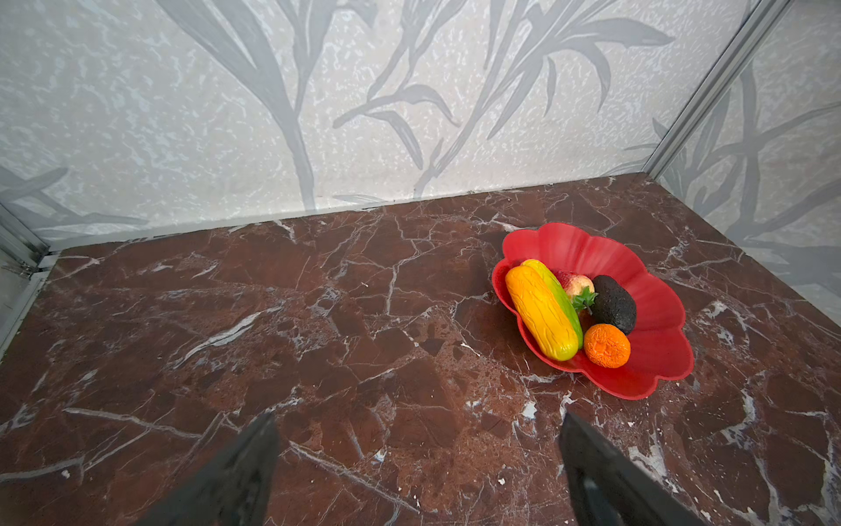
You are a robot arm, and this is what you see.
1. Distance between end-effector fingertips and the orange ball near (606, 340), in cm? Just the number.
35.1
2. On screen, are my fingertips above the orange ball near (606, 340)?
no
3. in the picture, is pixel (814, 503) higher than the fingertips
no
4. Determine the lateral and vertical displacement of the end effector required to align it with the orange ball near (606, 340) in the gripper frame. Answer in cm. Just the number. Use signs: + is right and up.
23.1, -15.3
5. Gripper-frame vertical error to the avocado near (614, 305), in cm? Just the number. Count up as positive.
-13.4
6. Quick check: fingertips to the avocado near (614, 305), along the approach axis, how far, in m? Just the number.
0.257
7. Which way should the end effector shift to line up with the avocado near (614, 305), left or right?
right
